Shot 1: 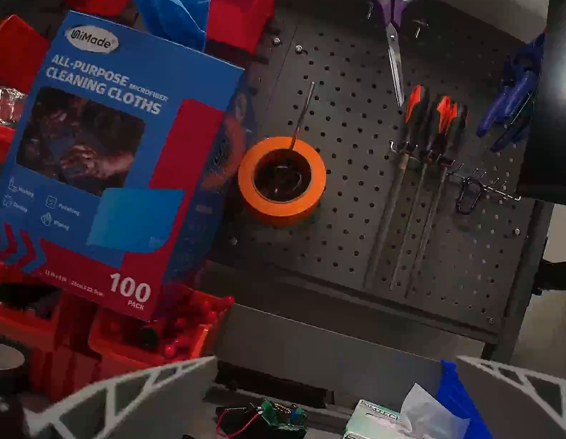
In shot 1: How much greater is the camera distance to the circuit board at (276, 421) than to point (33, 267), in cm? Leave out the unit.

8.0

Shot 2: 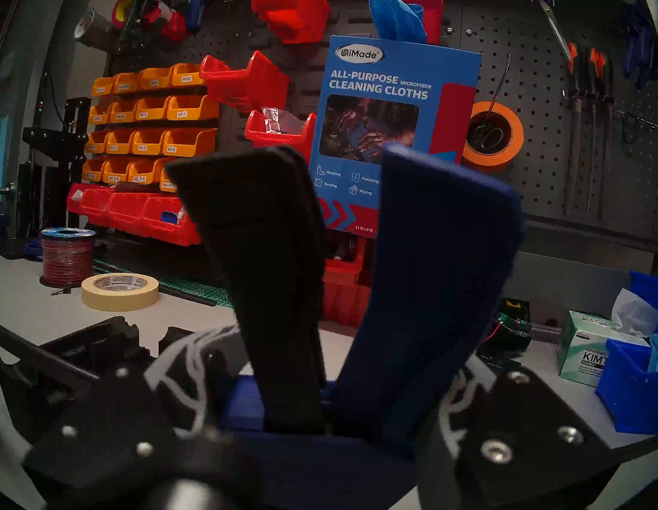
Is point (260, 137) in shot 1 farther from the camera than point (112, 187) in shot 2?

no

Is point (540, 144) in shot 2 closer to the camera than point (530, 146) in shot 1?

no

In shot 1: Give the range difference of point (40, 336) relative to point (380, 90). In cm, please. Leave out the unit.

-20.8

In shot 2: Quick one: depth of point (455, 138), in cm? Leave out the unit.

31.4

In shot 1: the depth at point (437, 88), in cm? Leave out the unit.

53.1

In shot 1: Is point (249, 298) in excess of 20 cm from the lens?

yes

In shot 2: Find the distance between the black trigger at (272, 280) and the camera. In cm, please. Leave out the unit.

6.1

